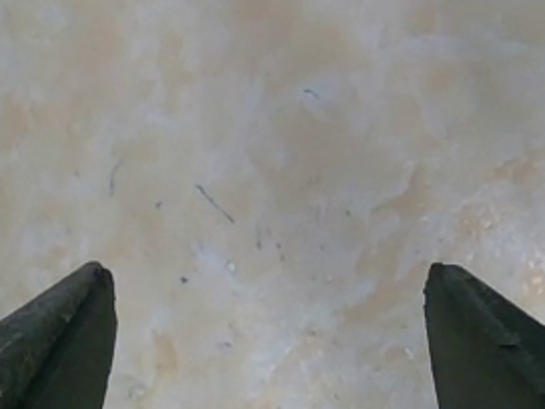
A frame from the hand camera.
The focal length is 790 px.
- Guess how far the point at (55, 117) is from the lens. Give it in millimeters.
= 379
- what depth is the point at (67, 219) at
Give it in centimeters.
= 38.3
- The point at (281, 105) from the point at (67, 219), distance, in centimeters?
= 13.0
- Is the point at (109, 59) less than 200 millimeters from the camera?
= No.
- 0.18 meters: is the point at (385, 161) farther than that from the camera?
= Yes.
